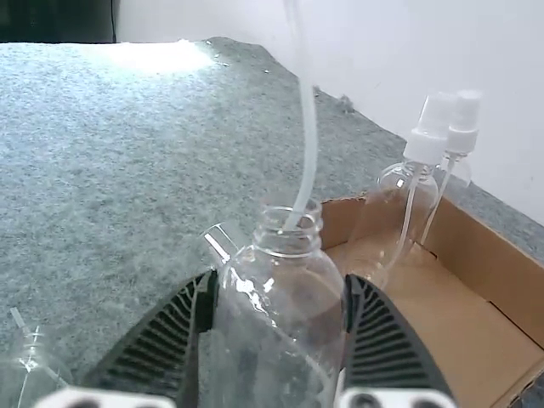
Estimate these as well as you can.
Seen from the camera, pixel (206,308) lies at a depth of 0.118 m.
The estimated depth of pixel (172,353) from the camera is 0.089 m.
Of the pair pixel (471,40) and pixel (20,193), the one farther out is pixel (471,40).
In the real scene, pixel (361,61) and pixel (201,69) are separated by 0.244 m, point to point.
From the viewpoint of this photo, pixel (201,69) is 0.558 m away.
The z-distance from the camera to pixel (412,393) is 0.077 m.
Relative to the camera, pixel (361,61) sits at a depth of 0.595 m.
